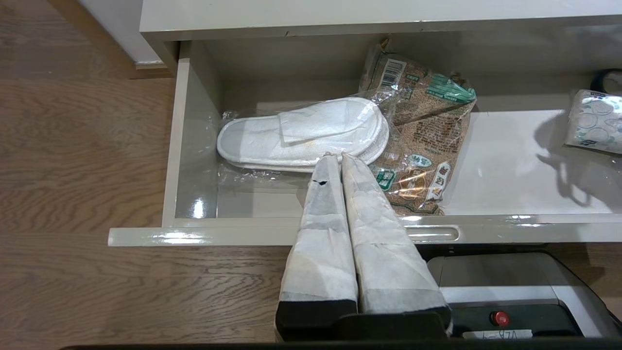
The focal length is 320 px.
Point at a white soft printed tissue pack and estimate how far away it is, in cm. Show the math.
Location: (592, 122)
Edges: (592, 149), (601, 92)
Size in the image = √((601 - 592)² + (149 - 92)²) = 58 px
Actual size ≈ 9.5 cm
Distance = focal length × actual size / size in the image = 320 × 9.5 / 58 = 52.4 cm
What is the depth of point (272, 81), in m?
0.578
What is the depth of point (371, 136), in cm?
45.9
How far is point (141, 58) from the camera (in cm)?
96.9
